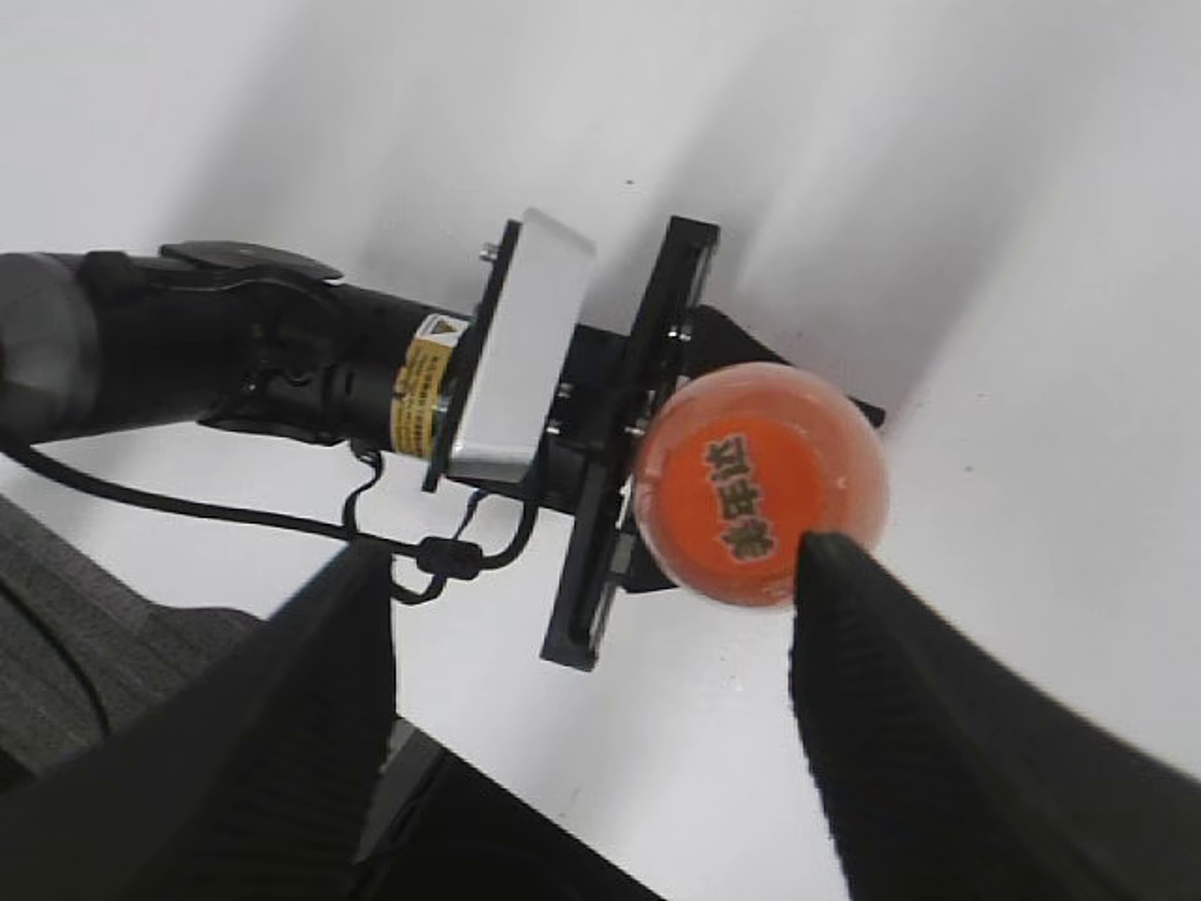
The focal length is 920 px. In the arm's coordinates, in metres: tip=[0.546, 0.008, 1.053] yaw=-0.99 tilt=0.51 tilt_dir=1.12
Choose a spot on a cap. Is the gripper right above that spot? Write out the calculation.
Cap: at (757, 483)
Going straight down, the gripper lands at: (666, 553)
Error right in the image: about 0.017 m
Error up in the image: about 0.014 m
Image right, in the arm's axes = (cos(yaw), sin(yaw)) = (cos(-0.99), sin(-0.99)) = (0.549, -0.836)
Image up, in the arm's axes = (-sin(yaw), cos(yaw)) = (0.836, 0.549)
Move = error right * image right + error up * image up = 0.017 * (0.549, -0.836) + 0.014 * (0.836, 0.549) = (0.021, -0.007) m
Target = tip + move = (0.546, 0.008) + (0.021, -0.007) = (0.567, 0.001) m
Distance to move = sqrt(0.021^2 + (-0.007)^2) = 0.022 m
Lined up (within 0.02 m)? 0.022 >= 0.02, so no
